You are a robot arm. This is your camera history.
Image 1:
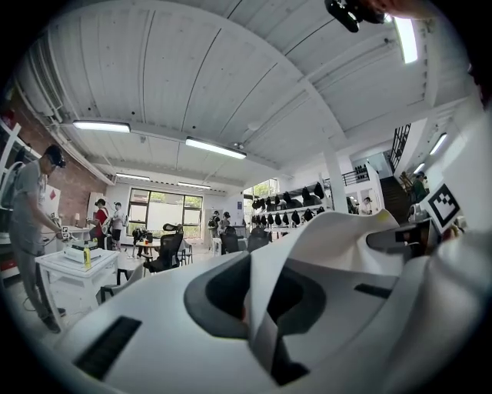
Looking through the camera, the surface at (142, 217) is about 3.6 meters away.
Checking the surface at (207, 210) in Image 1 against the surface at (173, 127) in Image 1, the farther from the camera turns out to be the surface at (207, 210) in Image 1.
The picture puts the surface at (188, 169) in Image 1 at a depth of 3.5 meters.
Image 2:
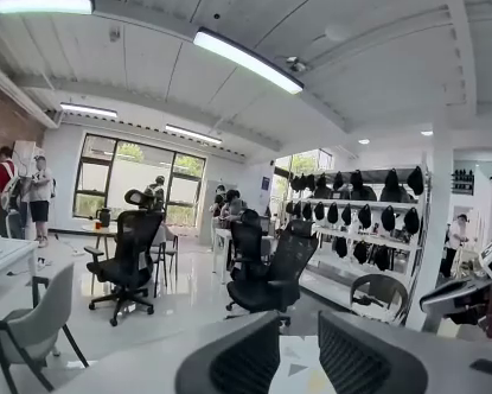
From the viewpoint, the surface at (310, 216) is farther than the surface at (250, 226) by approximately 0.7 meters.
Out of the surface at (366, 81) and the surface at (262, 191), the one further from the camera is the surface at (262, 191).
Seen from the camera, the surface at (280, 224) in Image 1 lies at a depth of 2.6 meters.
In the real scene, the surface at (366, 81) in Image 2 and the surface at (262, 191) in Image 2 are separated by 4.2 meters, point to point.
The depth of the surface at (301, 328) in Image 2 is 1.5 meters.
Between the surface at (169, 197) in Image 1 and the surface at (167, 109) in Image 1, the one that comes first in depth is the surface at (167, 109) in Image 1.
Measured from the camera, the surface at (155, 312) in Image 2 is 1.6 meters away.
